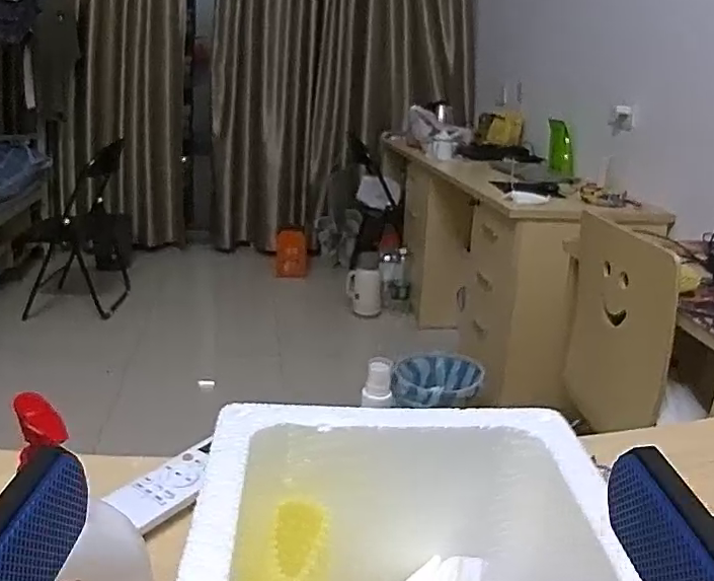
[request] camera-to-spot at (613, 138) minus camera-to-yellow sponge at (294, 567), in meters? Answer in JSON.
[reply] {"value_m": 1.843}
[request] What's the distance to the white remote from the camera position, in meters? Answer in JSON.
[reply] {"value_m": 0.465}
[request] Please tell me the depth of the spot at (665, 211) as seen from the camera. I need it in meters. Answer in JSON.
[reply] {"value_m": 1.782}
[request] Depth to the spot at (18, 562), please. I need it in meters. Answer in JSON.
[reply] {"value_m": 0.081}
[request] What's the depth of the red trigger in this frame, in meters? Answer in JSON.
[reply] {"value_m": 0.216}
